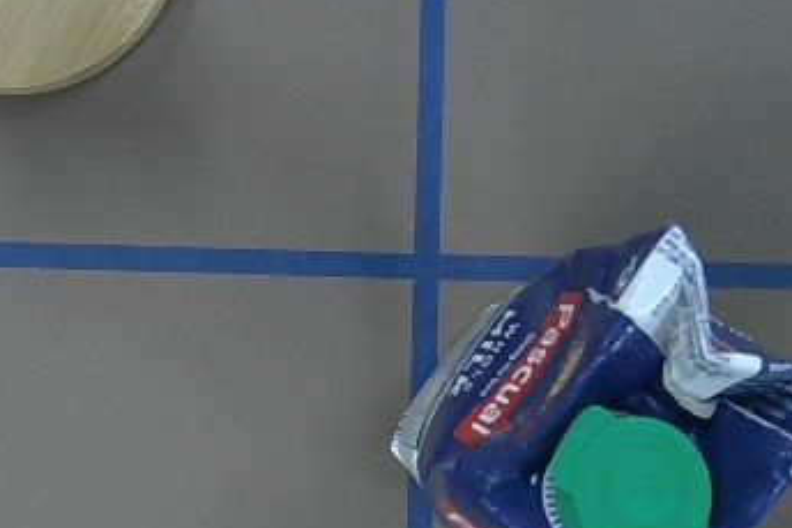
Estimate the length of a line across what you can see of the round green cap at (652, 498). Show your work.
True size ≈ 3.4 cm
Endpoints: (549, 476), (709, 511)
Apparent size = √((709 − 549)² + (511 − 476)²) = 164 px
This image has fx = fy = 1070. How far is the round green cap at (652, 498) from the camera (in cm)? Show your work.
Depth = focal length × true size ÷ apparent size = 1070 × 3.4 ÷ 164 = 22.2 cm
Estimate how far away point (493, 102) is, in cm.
41.7
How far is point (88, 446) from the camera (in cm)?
41.1
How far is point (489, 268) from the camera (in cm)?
41.4
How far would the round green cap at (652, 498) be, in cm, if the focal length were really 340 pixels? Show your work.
Depth = focal length × true size ÷ apparent size = 340 × 3.4 ÷ 164 = 7.0 cm
